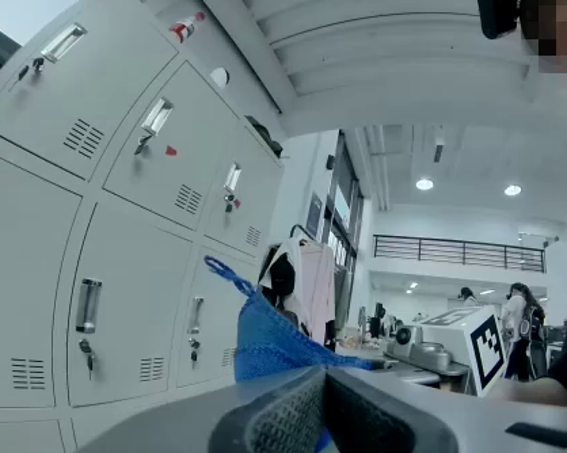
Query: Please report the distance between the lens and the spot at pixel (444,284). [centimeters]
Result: roughly 434.0 cm
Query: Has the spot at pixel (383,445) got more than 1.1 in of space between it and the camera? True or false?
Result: true
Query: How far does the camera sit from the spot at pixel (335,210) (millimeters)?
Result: roughly 3822 mm
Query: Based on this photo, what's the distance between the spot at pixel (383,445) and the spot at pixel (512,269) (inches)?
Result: roughly 271.1 in
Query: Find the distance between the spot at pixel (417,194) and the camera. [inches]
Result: roughly 201.3 in
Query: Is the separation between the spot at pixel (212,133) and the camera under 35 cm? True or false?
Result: false
